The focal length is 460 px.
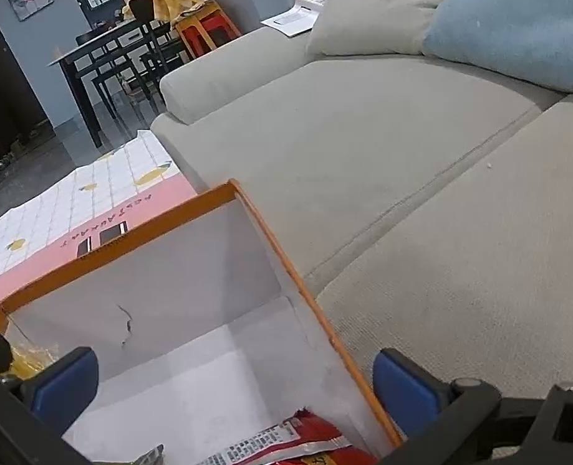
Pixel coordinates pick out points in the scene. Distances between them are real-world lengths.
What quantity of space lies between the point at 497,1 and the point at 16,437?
0.618 m

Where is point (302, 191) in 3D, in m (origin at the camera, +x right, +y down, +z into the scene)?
(0.017, -0.044, 0.499)

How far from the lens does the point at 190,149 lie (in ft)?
2.530

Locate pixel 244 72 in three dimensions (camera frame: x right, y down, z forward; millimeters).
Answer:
(-90, -361, 1009)

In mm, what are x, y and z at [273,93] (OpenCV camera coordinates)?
(-21, -260, 848)

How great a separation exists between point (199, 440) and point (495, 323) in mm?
196

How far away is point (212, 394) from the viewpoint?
0.299 metres

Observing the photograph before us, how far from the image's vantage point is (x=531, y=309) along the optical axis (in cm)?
25.6

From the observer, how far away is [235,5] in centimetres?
241.9

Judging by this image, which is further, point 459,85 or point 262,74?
point 262,74

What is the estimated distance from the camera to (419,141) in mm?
481

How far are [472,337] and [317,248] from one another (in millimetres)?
171

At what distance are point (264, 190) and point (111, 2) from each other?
182.12 inches

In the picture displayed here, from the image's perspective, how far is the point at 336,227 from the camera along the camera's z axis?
416mm

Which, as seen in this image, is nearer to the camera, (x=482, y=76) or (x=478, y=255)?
(x=478, y=255)

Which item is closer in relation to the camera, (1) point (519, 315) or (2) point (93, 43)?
(1) point (519, 315)

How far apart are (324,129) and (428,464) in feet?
1.869

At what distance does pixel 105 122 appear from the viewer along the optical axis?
135.83 inches

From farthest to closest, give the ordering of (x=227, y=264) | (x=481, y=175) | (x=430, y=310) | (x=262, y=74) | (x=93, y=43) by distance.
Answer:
1. (x=93, y=43)
2. (x=262, y=74)
3. (x=481, y=175)
4. (x=227, y=264)
5. (x=430, y=310)

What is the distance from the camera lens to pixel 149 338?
33.6 cm

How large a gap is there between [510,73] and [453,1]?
15.3 cm

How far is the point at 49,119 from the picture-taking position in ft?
13.589

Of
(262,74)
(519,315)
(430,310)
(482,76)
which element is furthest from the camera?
(262,74)
